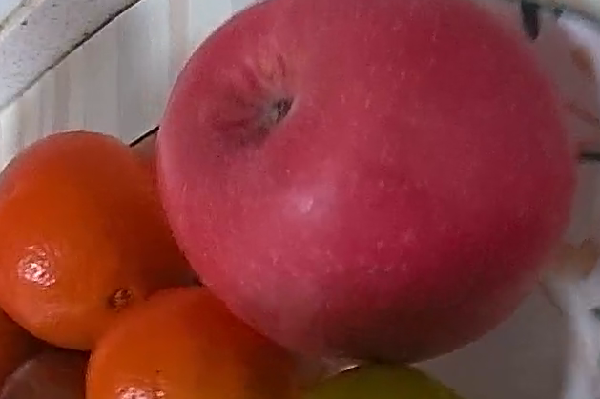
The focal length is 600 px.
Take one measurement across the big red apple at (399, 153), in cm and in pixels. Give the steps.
True size ≈ 8.5 cm
Edge pixels: (188, 259), (548, 79)
Apparent size = √((548 - 188)² + (259 - 79)²) = 402 px
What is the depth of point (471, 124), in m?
0.102
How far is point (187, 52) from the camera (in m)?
0.250
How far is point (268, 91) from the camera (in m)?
0.112
